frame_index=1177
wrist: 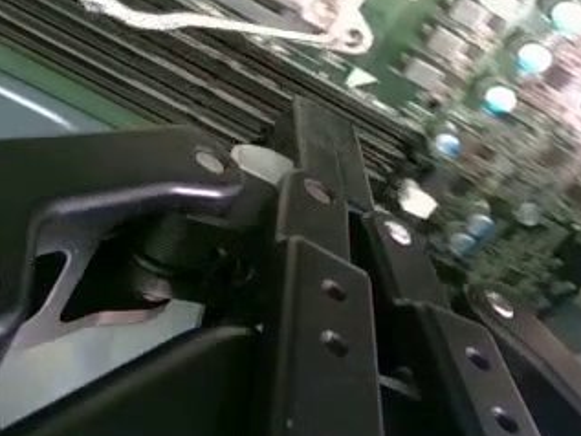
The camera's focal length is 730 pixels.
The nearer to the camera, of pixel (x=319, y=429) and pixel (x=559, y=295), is pixel (x=319, y=429).
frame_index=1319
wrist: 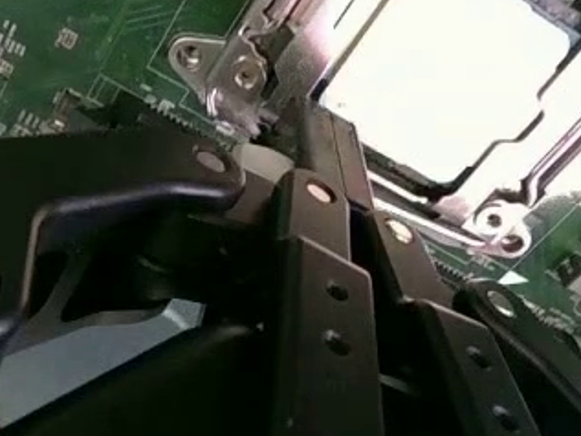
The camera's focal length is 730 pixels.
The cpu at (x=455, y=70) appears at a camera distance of 6 in.
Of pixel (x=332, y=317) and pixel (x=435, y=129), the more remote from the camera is pixel (x=435, y=129).
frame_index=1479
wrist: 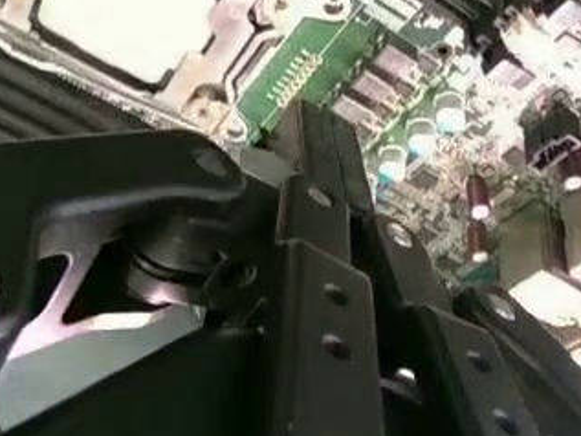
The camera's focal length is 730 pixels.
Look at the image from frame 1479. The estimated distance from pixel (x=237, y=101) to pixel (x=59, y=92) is 2 in.
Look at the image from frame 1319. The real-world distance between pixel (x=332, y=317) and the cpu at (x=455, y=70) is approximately 3 in.
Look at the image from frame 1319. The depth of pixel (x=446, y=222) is 7 in.
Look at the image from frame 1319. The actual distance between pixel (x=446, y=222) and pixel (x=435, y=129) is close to 1 in.
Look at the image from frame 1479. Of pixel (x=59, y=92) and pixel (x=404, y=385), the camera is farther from pixel (x=59, y=92).
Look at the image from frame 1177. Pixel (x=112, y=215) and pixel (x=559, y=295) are 8 in apart.
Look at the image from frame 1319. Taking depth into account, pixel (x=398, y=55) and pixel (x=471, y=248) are 2 in apart.
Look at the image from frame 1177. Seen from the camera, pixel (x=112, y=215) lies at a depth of 4 in.
